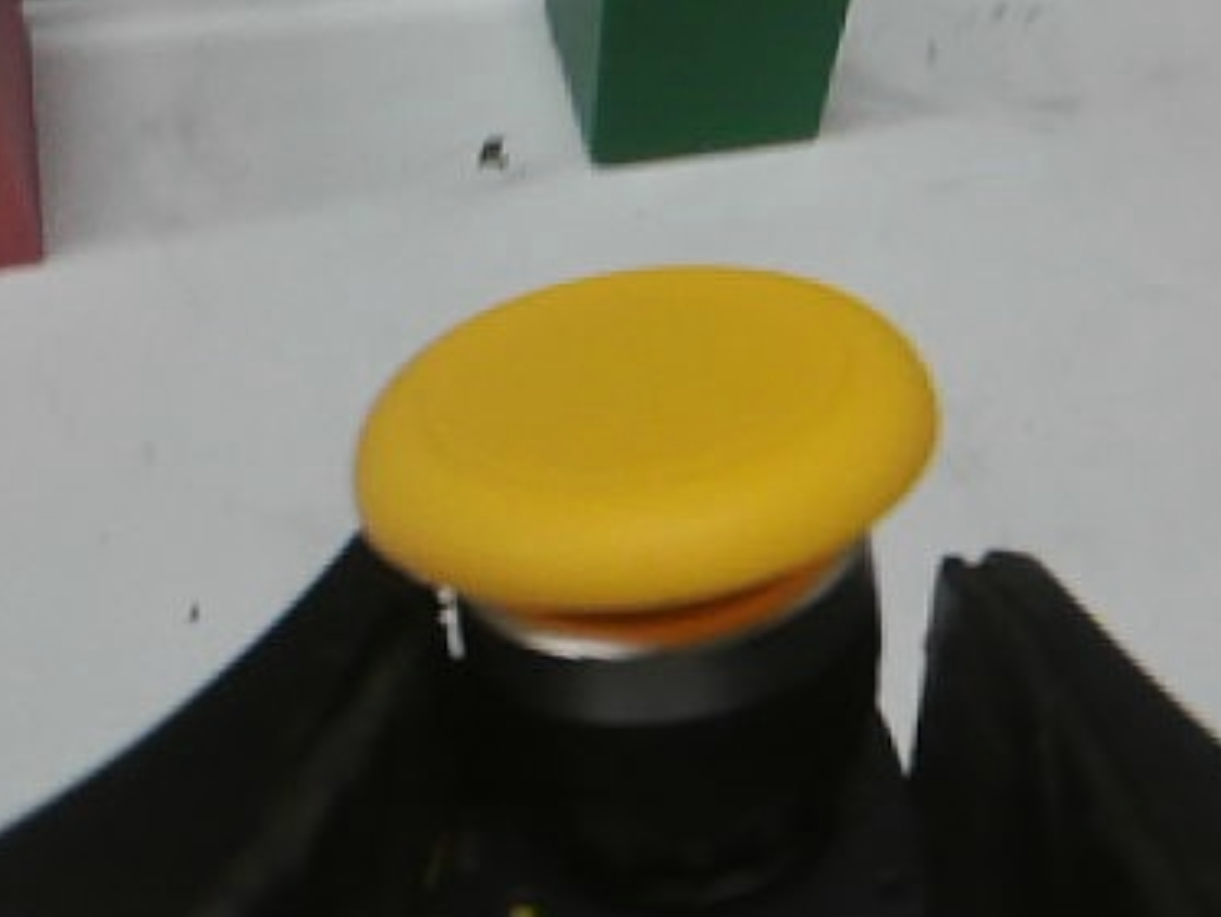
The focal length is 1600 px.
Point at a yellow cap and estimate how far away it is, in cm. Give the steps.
Pixel: (638, 442)
Edge pixels: (357, 488), (933, 392)
Size in pixels = √((933 − 357)² + (488 − 392)²) = 584 px
Physical size ≈ 3.8 cm
Depth = focal length × physical size ÷ size in pixels = 1600 × 3.8 ÷ 584 = 10.4 cm
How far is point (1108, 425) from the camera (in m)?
0.30
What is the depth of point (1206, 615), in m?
0.28
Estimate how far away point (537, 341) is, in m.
0.11
